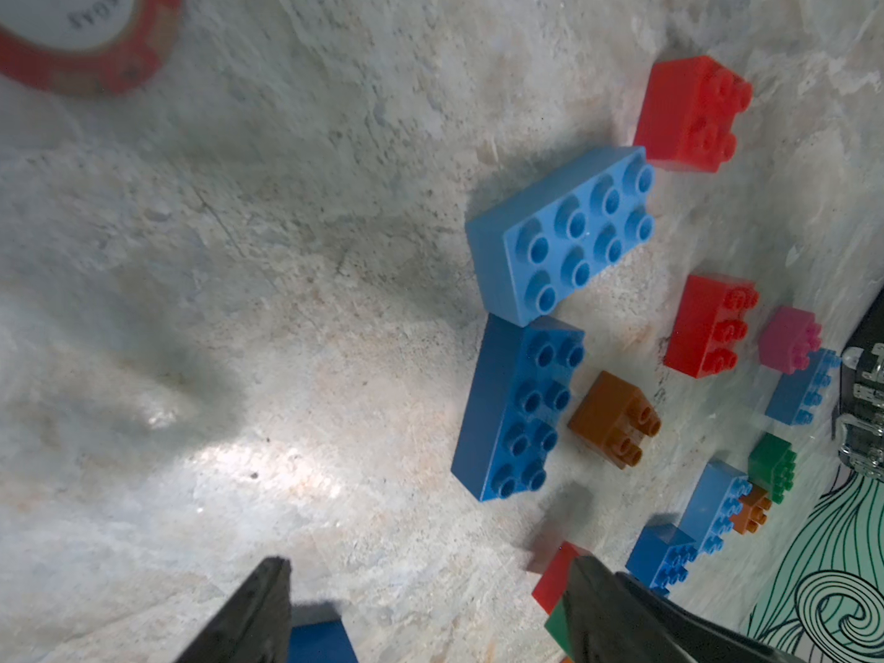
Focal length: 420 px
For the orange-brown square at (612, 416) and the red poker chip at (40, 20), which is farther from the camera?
The farther one is the orange-brown square.
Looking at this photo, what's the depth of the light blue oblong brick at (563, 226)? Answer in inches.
Around 4.9 inches.
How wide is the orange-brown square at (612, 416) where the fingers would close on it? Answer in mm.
It's about 35 millimetres across.
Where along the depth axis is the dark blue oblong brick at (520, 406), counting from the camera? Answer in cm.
Its depth is about 14.3 centimetres.
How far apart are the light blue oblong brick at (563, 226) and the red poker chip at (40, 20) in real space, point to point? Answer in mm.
approx 122 millimetres
